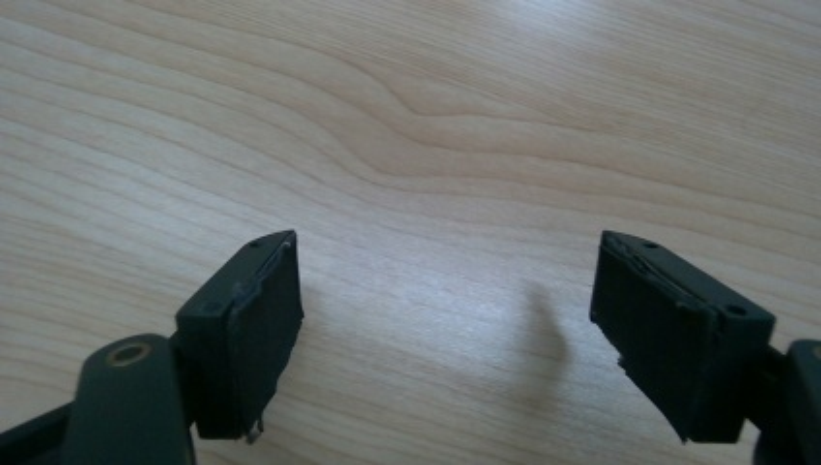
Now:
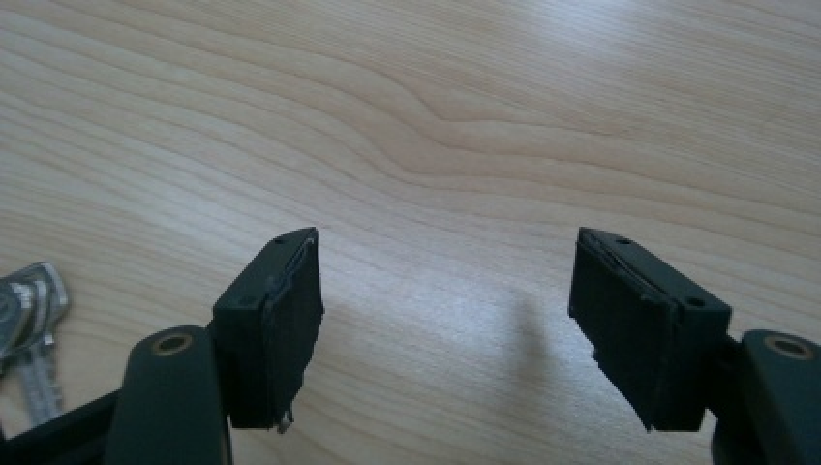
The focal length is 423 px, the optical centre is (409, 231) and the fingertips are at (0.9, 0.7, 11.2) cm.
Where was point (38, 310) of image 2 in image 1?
out of view
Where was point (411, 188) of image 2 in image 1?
[385, 192]
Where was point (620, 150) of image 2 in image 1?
[605, 146]
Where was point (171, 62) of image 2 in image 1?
[102, 47]
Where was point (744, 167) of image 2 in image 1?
[729, 164]
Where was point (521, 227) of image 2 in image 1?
[506, 233]
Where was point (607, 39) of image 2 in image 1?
[587, 27]
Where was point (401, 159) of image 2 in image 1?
[373, 159]
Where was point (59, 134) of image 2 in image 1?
out of view
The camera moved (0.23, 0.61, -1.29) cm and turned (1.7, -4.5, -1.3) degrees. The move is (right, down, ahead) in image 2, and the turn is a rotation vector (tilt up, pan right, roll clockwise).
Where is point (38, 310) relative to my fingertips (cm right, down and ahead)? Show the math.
Same point in image 1: out of view, so can't triangulate
Depth by eye: about 11.6 cm
Right of the camera = (x - centre x) * depth / focal length = (38 - 409) * 11.6 / 423 = -10.2 cm
Down from the camera = (y - centre y) * depth / focal length = (310 - 231) * 11.6 / 423 = 2.2 cm
Offset = (right, down, depth) - fingertips = (-10.2, 2.2, 11.6) - (0.9, 0.7, 11.2) = (-11.1, 1.5, 0.4) cm
Between the fingers? no
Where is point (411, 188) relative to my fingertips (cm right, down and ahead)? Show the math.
Same point in image 1: (385, 192)
Lens distortion: small
With the camera's turn undone = (385, 192) rotated by (-1.7, 4.5, 1.3) degrees = (419, 205)
Parallax in y = 205 - 188 = 17 px
Pixels from centre = 205 - 231 = -26 px
Depth = (focal length * move down - pixels from centre * move ahead) / parallax = (423 * 0.61 - (-26) * (-1.29)) / 17 = (258.03 - 33.54) / 17 = 224.49 / 17 = 13.2 cm
Right of the camera = (x - centre x) * depth / focal length = (411 - 409) * 13.2 / 423 = 0.1 cm
Down from the camera = (y - centre y) * depth / focal length = (188 - 231) * 13.2 / 423 = -1.3 cm
Offset = (right, down, depth) - fingertips = (0.1, -1.3, 13.2) - (0.9, 0.7, 11.2) = (-0.8, -2.0, 2.0) cm
Between the fingers? no
